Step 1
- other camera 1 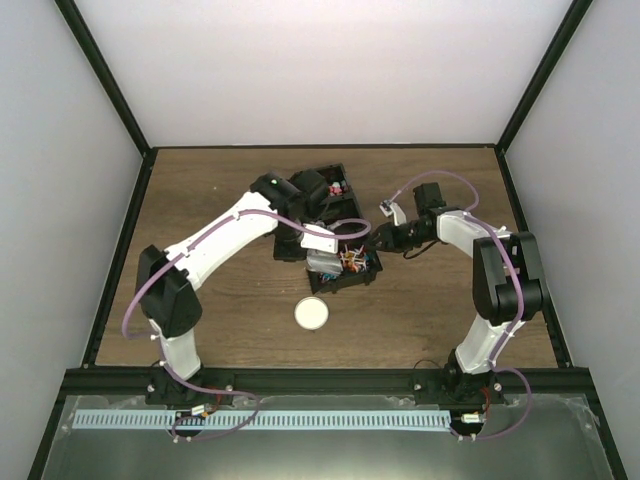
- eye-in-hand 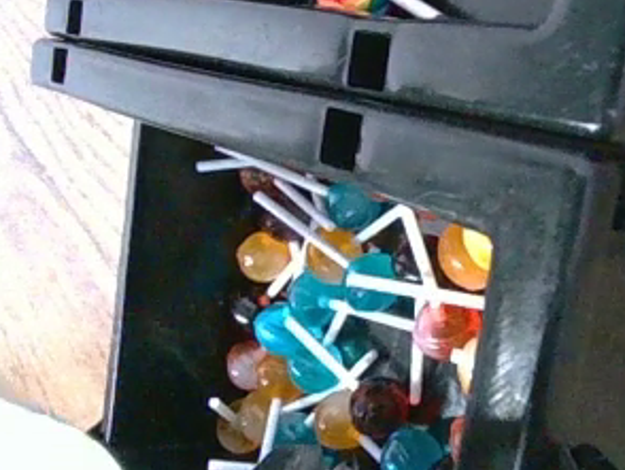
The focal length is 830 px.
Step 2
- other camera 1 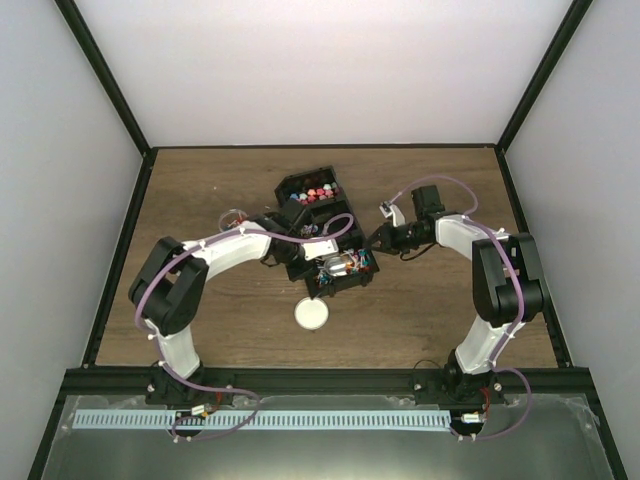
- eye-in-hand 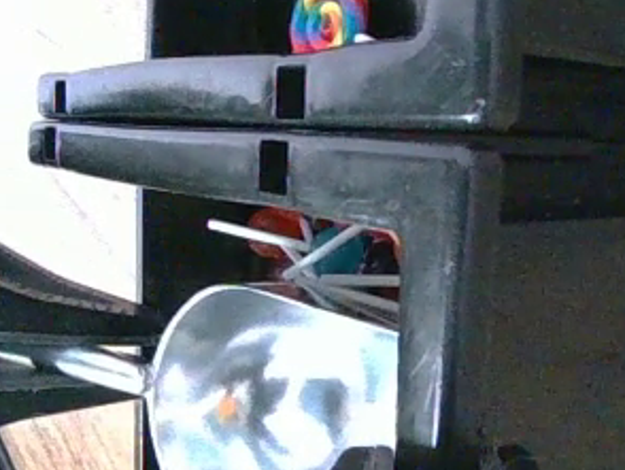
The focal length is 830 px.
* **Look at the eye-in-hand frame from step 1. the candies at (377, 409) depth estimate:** 18.5 centimetres
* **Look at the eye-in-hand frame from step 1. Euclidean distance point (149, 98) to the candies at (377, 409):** 8.6 centimetres
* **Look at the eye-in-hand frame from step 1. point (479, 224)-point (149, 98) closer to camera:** point (479, 224)
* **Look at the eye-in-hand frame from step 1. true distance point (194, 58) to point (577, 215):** 7.7 centimetres
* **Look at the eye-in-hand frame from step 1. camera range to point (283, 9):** 11.4 centimetres
